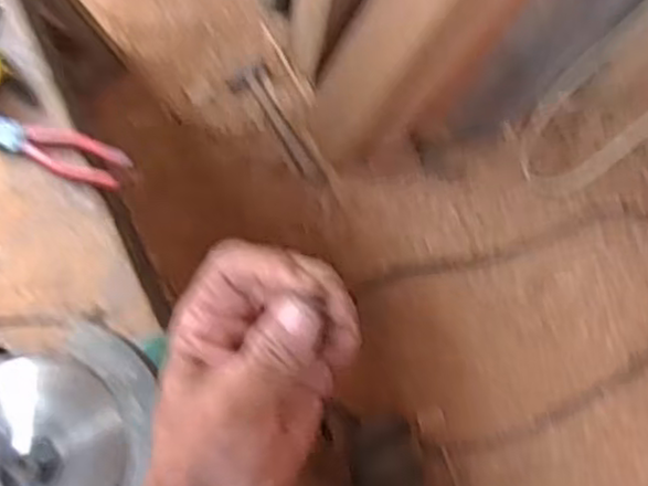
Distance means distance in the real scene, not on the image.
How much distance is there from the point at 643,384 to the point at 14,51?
1.084 m

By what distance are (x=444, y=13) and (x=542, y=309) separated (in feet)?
1.786

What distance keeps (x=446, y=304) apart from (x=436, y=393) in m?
0.161

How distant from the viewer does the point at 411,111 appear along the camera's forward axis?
4.580 ft

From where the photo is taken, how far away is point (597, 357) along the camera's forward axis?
134.7cm

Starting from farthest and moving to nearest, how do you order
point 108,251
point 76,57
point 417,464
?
point 76,57
point 417,464
point 108,251

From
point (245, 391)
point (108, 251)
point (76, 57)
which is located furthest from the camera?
point (76, 57)

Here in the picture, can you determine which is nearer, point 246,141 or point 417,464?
point 417,464

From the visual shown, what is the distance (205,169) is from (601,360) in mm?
809

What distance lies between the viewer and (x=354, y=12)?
1.355 metres

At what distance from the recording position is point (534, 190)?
56.67 inches

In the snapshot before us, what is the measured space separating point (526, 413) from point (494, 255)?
11.18 inches

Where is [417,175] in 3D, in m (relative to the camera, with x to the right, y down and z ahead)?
(0.173, -0.124, 1.440)

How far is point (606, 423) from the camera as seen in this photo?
1300mm

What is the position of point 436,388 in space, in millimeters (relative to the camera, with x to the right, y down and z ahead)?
(199, 255, 1375)

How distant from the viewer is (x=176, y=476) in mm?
359

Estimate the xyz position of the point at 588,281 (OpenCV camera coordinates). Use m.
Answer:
(0.478, 0.069, 1.398)

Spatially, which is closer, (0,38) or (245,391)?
(245,391)

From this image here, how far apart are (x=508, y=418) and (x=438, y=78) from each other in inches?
23.25

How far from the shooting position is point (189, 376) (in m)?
0.365

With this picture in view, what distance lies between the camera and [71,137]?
0.888 m

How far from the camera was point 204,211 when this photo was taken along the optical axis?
151.5 cm

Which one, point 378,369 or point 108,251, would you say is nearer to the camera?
point 108,251
